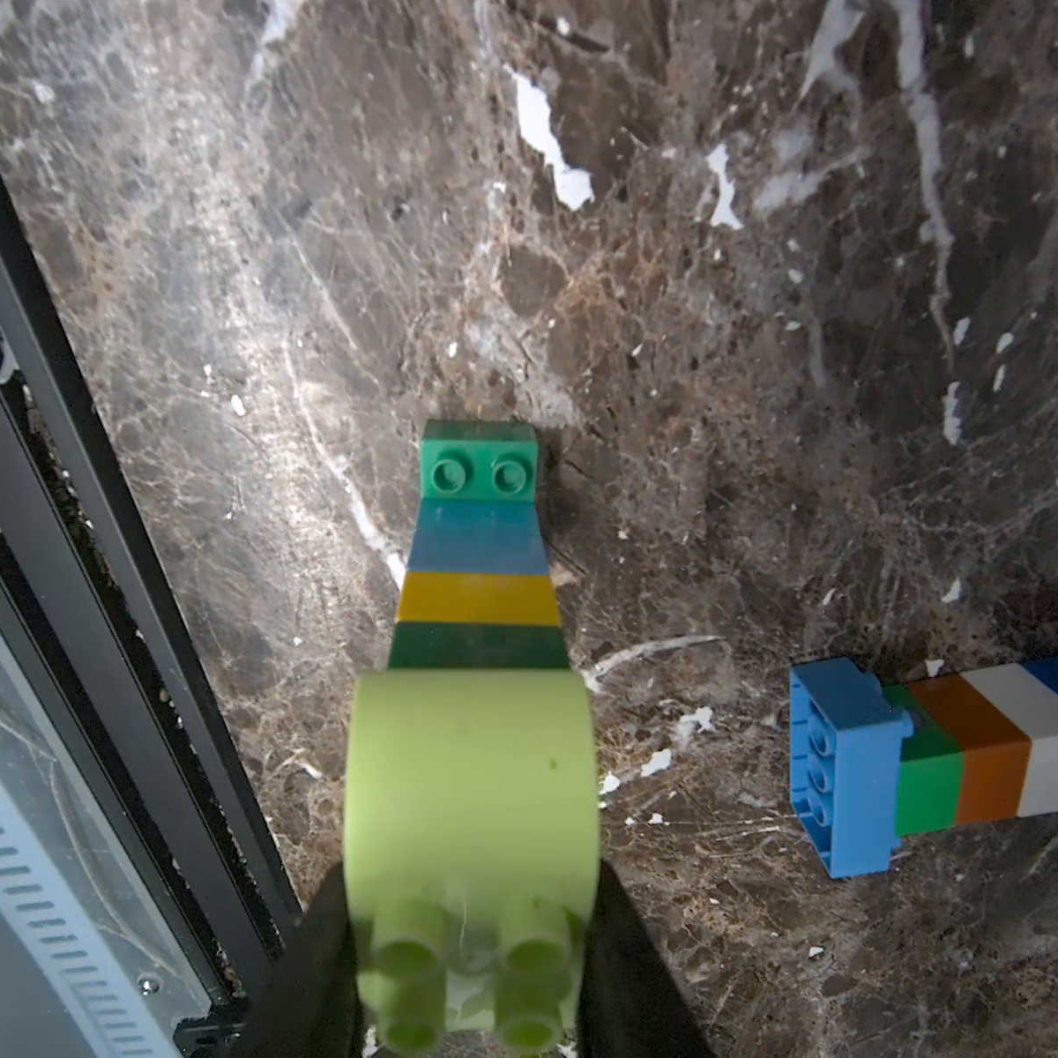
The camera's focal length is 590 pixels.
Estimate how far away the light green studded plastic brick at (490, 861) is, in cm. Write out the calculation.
True size ~ 3.1 cm
Endpoints: (345, 861), (598, 861)
Size in pixels = 598 - 345 = 253 px
Distance = focal length * true size / size in pixels = 590 * 3.1 / 253 = 7.2 cm
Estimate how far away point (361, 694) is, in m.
0.079
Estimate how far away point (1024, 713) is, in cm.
18.8
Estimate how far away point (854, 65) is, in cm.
13.8
